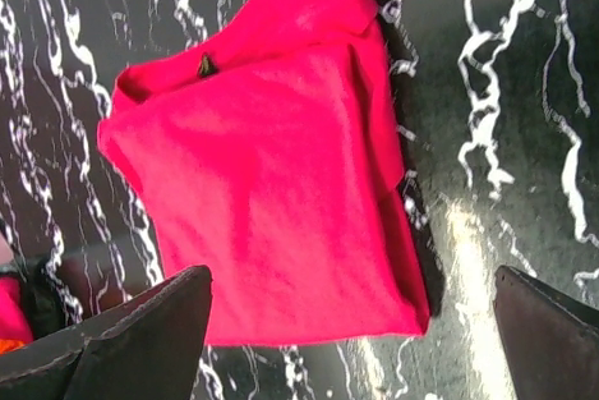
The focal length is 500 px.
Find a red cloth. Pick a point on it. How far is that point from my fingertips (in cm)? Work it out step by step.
Where the fingertips would meet: at (348, 279), depth ≈ 14.9 cm
Red cloth: at (263, 166), depth ≈ 31.4 cm
Forward = object depth − fingertip depth = 31.4 − 14.9 = 16.5 cm
Right of the fingertips ≈ -5.5 cm
Down from the fingertips ≈ -4.9 cm
Straight-line distance = √(forward² + right² + down²) = √(16.5² + (-5.5)² + (-4.9)²) = 18.1 cm
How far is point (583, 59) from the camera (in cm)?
23.9
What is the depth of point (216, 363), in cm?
43.2
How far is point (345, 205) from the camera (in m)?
0.285
